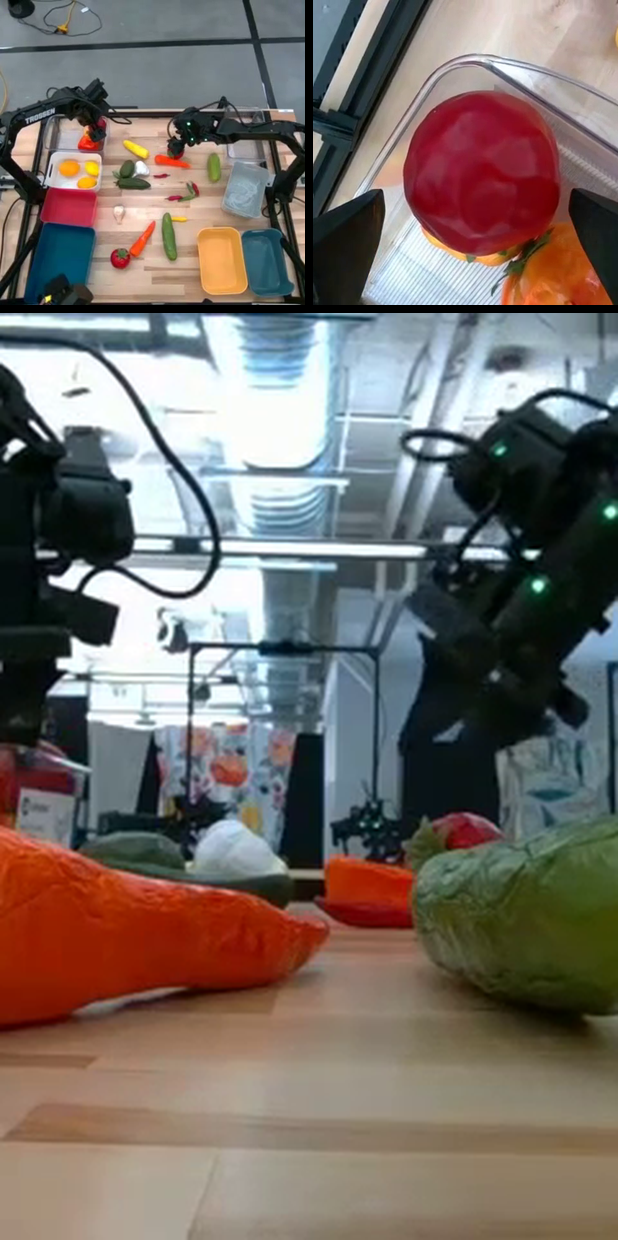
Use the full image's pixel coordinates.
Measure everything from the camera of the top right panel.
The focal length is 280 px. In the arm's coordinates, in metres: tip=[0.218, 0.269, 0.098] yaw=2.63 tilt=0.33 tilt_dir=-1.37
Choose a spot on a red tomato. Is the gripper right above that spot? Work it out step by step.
Red tomato: at (484, 173)
Going straight down, the gripper lands at: (477, 203)
Error right in the image ≈ 0.004 m
Error up in the image ≈ 0.015 m
Image right, in the arm's axes = (cos(yaw), sin(yaw)) = (cos(2.63), sin(2.63)) = (-0.872, 0.490)
Image up, in the arm's axes = (-sin(yaw), cos(yaw)) = (-0.490, -0.872)
Move = error right * image right + error up * image up = 0.004 * (-0.872, 0.490) + 0.015 * (-0.490, -0.872) = (-0.011, -0.011) m
Goal = tip + move = (0.218, 0.269) + (-0.011, -0.011) = (0.207, 0.258) m
Distance to move = sqrt((-0.011)^2 + (-0.011)^2) = 0.016 m
Lined up (within 0.02 m)? 0.016 < 0.02, so yes
